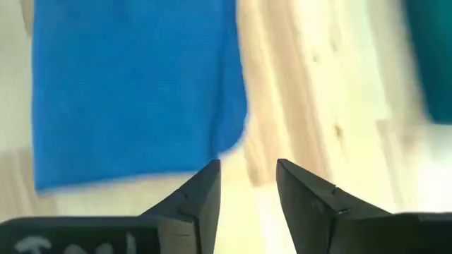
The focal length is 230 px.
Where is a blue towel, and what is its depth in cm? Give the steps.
Position in the image: (140, 98)
Edge pixels: (32, 95), (244, 95)
Size in pixels = 244 - 32 = 212 px
Real size ~ 14.6 cm
Depth = focal length * real size / size in pixels = 230 * 14.6 / 212 = 15.8 cm
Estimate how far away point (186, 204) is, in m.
0.063
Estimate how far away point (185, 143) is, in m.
0.172
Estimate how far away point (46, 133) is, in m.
0.145
